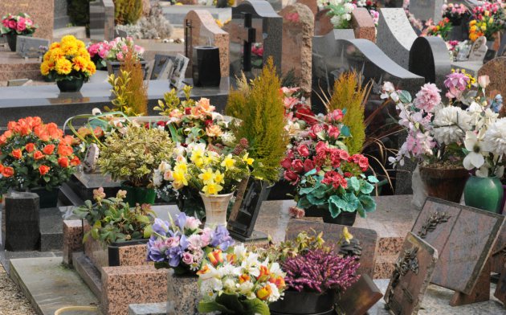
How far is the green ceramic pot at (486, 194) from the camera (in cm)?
567.6
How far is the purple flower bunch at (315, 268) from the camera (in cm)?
426.6
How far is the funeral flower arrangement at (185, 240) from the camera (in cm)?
418.4
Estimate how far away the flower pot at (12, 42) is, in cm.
1607.8
